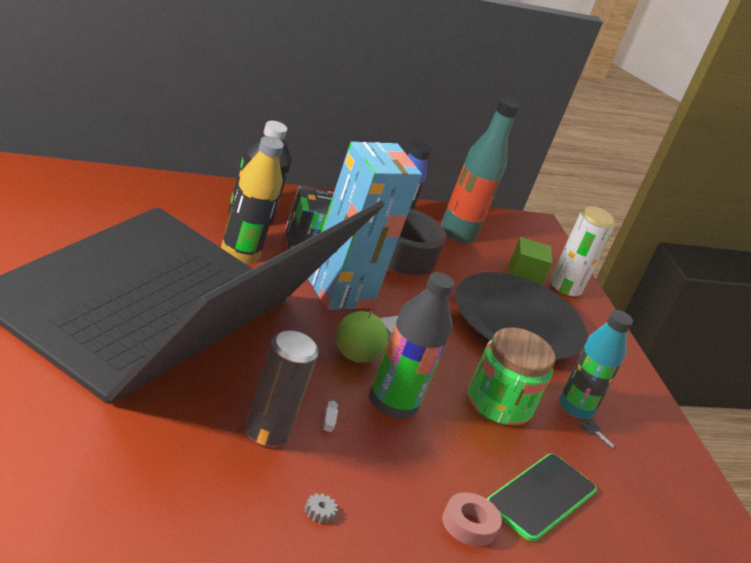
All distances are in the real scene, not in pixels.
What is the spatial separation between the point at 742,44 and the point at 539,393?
5.070 feet

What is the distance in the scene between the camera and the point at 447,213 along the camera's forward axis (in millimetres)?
1972

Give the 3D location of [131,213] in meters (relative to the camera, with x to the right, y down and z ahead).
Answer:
(-0.334, -0.093, 1.772)

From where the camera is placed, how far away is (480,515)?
1.470 m

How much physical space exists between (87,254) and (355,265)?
0.345 metres

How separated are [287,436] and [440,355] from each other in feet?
0.694

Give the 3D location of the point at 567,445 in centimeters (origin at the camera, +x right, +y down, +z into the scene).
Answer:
(24.4, 20.8, 163.8)

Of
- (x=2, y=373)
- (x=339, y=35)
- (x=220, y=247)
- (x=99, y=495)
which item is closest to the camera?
(x=99, y=495)

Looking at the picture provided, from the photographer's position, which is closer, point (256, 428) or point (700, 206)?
point (256, 428)

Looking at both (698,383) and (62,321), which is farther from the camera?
(698,383)

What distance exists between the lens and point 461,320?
1798 millimetres

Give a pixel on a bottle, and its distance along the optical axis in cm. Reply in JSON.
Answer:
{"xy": [596, 367], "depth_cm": 164.9}

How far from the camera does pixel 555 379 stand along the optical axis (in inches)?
68.90

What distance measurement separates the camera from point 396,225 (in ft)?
5.510

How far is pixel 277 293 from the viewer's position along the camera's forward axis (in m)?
1.610

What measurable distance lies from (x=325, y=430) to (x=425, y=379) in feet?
0.453

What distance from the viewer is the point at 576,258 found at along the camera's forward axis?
189.9cm

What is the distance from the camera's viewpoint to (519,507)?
150.0 cm
